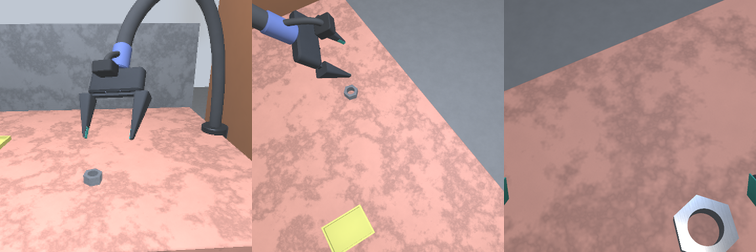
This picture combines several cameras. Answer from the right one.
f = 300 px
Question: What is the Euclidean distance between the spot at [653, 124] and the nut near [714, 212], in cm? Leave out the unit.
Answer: 9

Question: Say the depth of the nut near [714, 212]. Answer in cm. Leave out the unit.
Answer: 21

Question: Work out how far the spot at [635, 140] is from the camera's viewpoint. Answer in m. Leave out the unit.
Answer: 0.26

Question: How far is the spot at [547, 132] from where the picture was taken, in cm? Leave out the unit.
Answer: 27

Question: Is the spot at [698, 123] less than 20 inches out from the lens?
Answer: Yes

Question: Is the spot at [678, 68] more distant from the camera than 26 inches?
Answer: No

